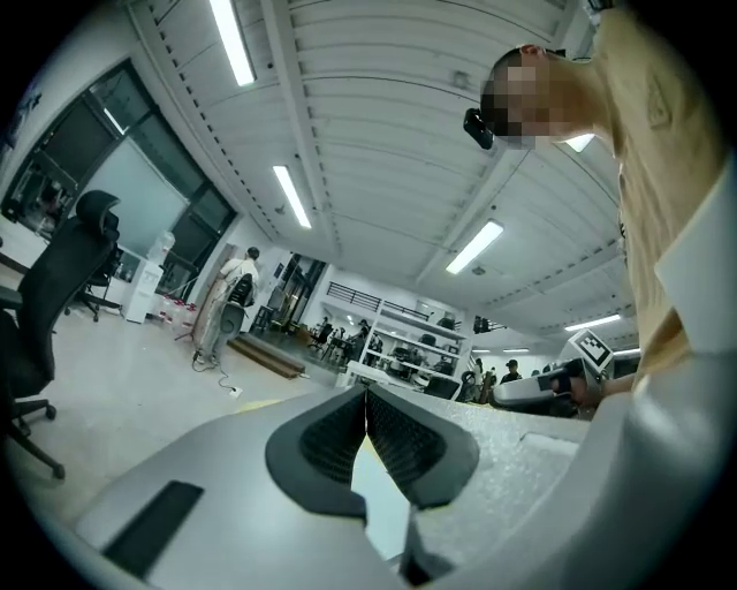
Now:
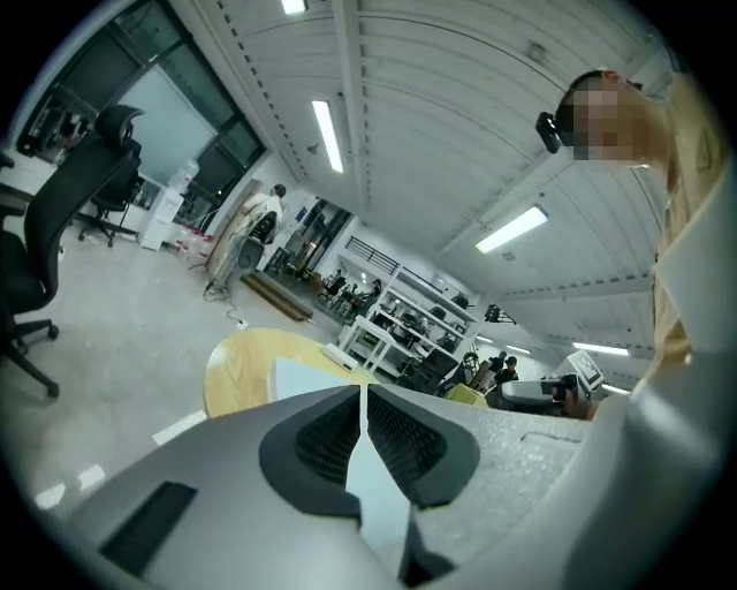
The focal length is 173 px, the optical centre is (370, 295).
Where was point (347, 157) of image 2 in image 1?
[312, 213]
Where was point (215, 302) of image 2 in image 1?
[206, 372]
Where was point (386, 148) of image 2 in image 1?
[346, 199]
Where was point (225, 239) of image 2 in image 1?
[207, 306]
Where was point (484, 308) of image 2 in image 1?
[470, 322]
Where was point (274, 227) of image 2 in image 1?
[252, 289]
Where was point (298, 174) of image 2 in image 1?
[270, 233]
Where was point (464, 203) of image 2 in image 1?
[426, 233]
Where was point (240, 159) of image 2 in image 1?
[213, 226]
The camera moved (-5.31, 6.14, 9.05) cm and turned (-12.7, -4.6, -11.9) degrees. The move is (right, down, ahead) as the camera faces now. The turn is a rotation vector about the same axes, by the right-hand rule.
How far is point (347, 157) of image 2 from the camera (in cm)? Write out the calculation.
In image 1: (312, 213)
Lens distortion: too large to triangulate
Depth ≈ 278.2 cm
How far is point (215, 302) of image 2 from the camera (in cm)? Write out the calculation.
In image 1: (206, 372)
Lens distortion: too large to triangulate
Depth ≈ 194.4 cm
